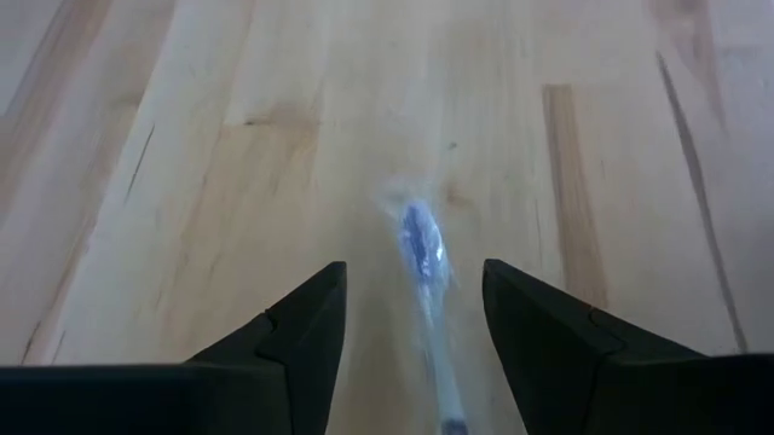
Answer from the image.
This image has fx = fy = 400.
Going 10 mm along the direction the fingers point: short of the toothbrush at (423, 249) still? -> Yes.
